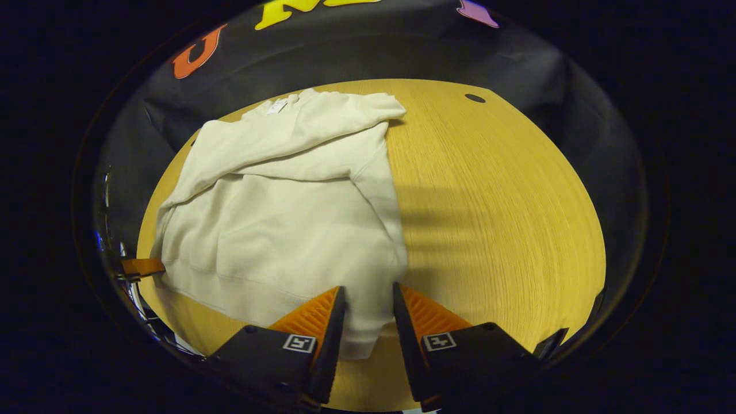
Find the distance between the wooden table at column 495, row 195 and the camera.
18.1 centimeters.

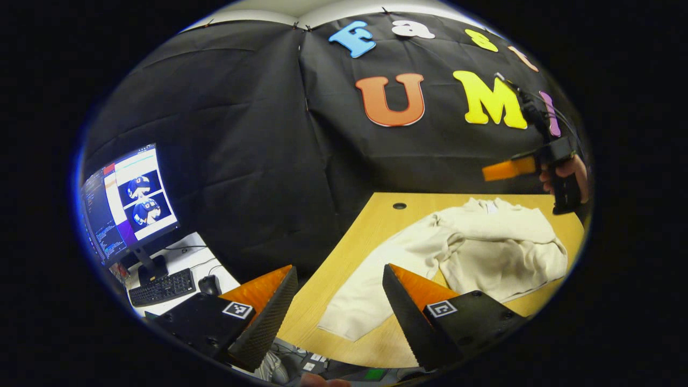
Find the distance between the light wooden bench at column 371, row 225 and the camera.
51.5 centimeters.

